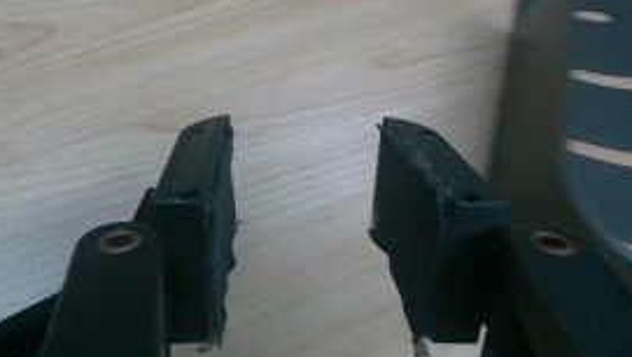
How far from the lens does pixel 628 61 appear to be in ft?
0.785

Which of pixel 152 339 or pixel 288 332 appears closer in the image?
pixel 152 339

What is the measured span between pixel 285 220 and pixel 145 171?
4.6 cm

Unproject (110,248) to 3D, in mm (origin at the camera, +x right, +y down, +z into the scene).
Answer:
(-29, 10, 71)

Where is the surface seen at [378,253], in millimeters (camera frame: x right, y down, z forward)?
(19, 23, 161)

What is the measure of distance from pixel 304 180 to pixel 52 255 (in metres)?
0.078

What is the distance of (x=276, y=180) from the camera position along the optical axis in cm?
16.2

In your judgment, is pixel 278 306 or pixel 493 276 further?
pixel 278 306

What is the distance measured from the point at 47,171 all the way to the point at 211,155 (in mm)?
80

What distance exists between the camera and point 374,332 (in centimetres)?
14.9

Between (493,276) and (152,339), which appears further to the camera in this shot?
(493,276)

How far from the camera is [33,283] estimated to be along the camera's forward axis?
0.128m

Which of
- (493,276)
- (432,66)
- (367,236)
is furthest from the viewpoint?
(432,66)

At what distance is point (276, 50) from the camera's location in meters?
0.188

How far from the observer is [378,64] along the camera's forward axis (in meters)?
0.199

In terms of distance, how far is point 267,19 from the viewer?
0.637 feet

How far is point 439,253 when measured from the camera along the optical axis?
0.265ft

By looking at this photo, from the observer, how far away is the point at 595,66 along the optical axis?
23.2 cm

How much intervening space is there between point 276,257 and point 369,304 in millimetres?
30

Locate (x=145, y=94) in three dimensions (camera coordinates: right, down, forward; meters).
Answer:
(-0.057, -0.028, 0.164)

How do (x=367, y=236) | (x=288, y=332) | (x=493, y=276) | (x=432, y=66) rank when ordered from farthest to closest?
(x=432, y=66)
(x=367, y=236)
(x=288, y=332)
(x=493, y=276)

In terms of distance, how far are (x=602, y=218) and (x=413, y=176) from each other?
13.2cm

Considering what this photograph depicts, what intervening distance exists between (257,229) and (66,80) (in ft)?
0.264
